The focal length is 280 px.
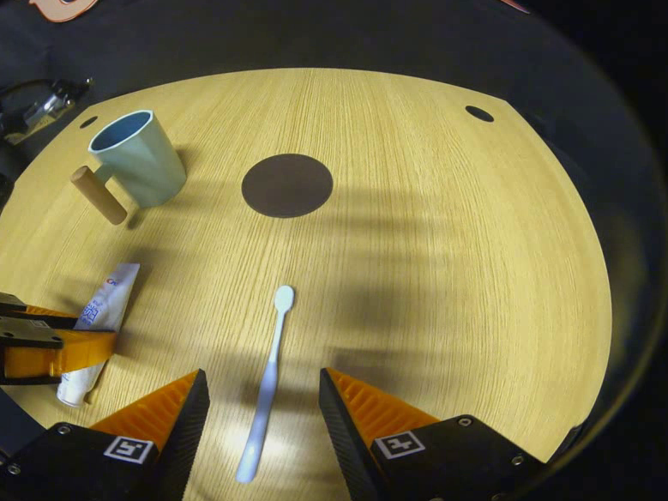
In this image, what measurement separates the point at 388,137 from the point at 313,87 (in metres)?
0.18

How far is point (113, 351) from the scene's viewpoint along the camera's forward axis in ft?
0.49

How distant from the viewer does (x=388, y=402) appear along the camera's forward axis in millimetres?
107

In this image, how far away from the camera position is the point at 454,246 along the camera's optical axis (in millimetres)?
225

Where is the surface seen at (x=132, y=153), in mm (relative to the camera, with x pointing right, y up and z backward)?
(-163, 98, -172)

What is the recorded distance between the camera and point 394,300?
0.647 ft

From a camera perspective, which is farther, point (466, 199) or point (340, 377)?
point (466, 199)

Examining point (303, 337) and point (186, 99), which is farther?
point (186, 99)

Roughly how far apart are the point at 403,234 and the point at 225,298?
0.508 ft

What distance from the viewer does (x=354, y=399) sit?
11.1 centimetres

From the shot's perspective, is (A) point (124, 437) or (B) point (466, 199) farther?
(B) point (466, 199)

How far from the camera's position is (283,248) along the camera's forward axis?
214mm

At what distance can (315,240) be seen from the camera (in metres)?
0.22

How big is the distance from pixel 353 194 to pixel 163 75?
1.990 feet

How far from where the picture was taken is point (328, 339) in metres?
0.18

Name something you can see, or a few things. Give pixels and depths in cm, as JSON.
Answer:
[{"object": "toothpaste", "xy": [108, 298], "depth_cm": 15.4}, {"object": "coaster", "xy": [287, 185], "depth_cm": 24.8}, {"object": "cup", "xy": [138, 158], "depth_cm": 18.0}, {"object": "worktop", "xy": [434, 285], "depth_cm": 20.5}, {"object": "toothbrush", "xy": [267, 379], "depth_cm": 15.7}]

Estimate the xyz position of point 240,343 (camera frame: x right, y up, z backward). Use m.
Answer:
(-0.062, -0.074, -0.172)

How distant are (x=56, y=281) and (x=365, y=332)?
1.032ft
